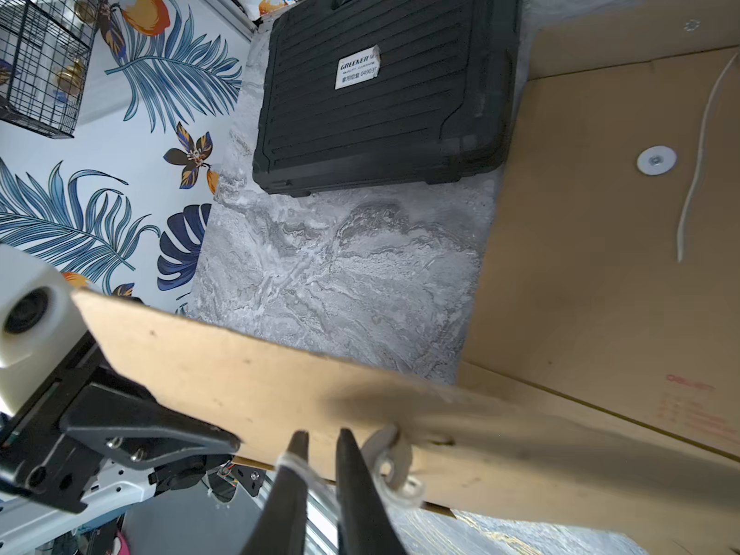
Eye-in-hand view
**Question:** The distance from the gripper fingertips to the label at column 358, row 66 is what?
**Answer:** About 17.0 in from the label at column 358, row 66.

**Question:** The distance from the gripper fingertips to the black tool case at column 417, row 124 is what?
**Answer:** About 13.3 in from the black tool case.

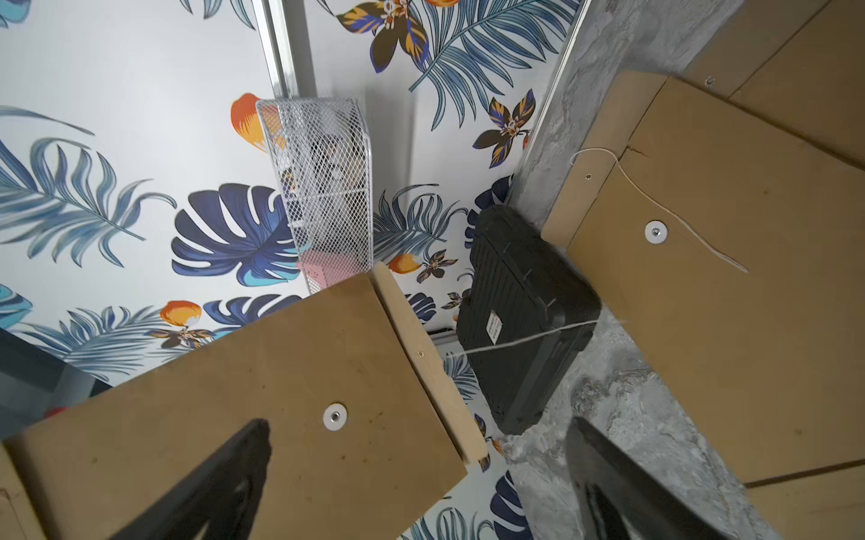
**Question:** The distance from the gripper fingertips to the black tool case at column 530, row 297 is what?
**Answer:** About 16.1 in from the black tool case.

